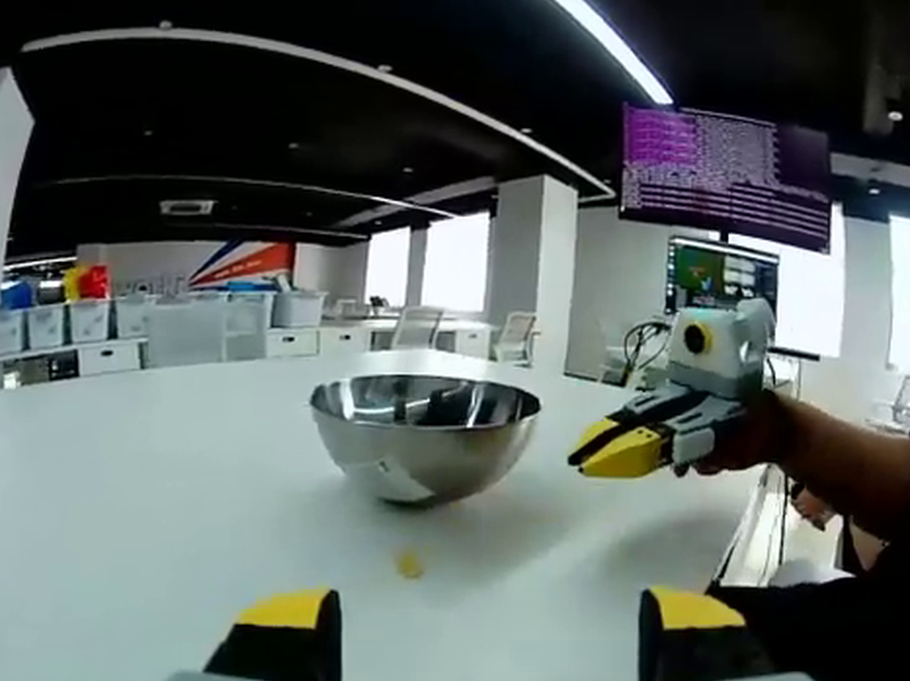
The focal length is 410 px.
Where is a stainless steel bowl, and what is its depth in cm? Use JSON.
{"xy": [420, 440], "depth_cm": 26.2}
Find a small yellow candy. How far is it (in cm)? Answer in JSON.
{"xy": [407, 564], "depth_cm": 25.3}
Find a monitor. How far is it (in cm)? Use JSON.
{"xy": [705, 170], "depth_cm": 86.0}
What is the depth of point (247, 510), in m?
0.288
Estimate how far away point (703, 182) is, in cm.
87.2
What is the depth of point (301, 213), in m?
5.551
